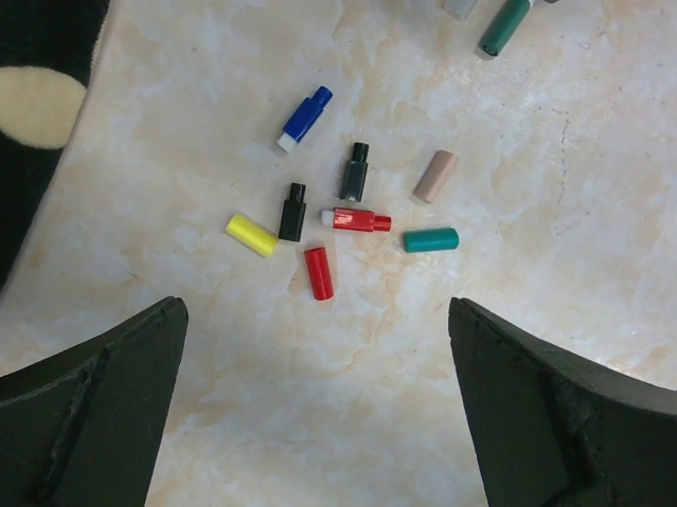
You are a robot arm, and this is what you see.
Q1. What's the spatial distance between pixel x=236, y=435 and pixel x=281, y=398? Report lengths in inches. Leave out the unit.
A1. 1.5

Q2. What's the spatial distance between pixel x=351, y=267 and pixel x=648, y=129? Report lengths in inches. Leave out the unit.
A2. 7.7

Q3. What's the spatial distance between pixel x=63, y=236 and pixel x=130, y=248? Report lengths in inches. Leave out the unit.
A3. 1.6

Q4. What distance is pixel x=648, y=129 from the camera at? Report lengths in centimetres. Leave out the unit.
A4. 27.9

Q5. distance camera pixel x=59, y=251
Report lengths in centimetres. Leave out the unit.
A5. 26.6

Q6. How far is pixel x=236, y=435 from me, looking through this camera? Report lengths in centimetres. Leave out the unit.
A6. 29.1

